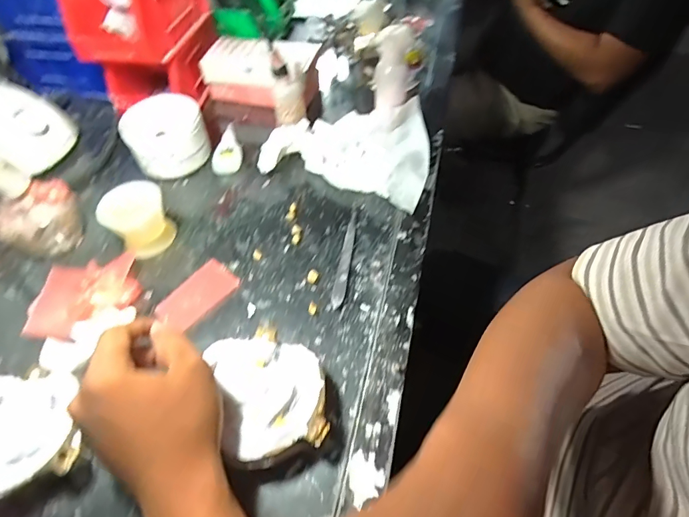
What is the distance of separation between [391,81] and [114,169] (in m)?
0.373

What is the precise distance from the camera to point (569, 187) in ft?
5.247

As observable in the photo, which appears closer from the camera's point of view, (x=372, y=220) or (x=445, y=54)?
(x=372, y=220)

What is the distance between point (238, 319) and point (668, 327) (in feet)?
1.107

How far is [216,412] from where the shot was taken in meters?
0.274

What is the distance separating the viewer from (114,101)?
555 mm

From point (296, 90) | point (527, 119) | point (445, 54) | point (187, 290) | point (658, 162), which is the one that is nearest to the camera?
point (187, 290)

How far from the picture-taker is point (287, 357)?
0.337 meters

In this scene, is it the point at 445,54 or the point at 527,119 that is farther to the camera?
the point at 527,119

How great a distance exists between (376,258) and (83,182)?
0.407 meters

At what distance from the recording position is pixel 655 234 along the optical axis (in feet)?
0.985

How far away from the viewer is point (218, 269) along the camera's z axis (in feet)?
1.398

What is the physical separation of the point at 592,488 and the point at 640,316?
160mm

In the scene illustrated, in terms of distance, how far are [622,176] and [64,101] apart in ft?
5.761

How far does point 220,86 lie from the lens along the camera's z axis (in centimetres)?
59.0

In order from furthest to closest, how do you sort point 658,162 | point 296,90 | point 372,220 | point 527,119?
point 658,162 → point 527,119 → point 296,90 → point 372,220

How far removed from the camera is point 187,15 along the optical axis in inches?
21.84

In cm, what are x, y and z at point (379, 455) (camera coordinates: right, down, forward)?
(2.7, 15.3, 31.8)

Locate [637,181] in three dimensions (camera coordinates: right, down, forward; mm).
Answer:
(1117, -295, 1558)

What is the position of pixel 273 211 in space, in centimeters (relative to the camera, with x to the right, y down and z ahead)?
(-8.3, -5.5, 47.8)

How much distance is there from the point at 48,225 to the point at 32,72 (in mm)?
349

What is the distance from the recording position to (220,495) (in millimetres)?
251
